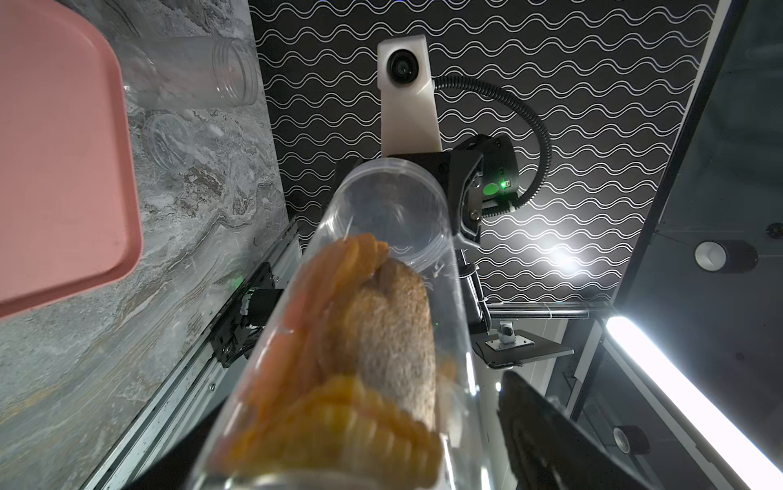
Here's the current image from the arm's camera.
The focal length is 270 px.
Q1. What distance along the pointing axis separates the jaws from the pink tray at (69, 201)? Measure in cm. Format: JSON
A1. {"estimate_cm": 15.7}

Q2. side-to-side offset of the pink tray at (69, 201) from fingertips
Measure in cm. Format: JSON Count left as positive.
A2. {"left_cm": 27.0}

